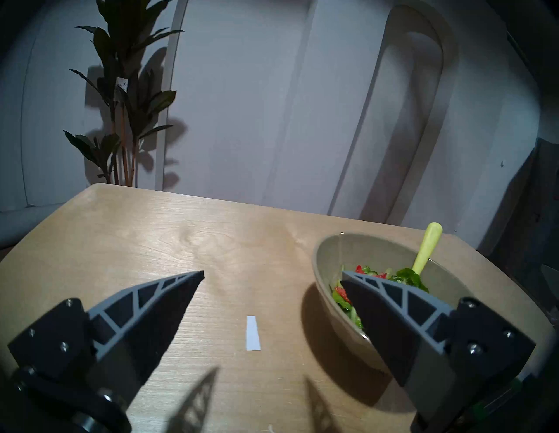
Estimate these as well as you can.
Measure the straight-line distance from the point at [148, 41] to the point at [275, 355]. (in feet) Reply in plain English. Close to 4.5ft.
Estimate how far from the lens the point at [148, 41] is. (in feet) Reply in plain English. About 2.9ft from the camera.
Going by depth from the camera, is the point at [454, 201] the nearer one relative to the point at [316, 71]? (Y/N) N
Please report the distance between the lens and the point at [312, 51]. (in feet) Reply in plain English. That's 3.9ft.
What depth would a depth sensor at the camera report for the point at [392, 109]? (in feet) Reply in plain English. Close to 5.4ft.
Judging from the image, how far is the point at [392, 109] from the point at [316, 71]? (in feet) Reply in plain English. About 2.7ft.
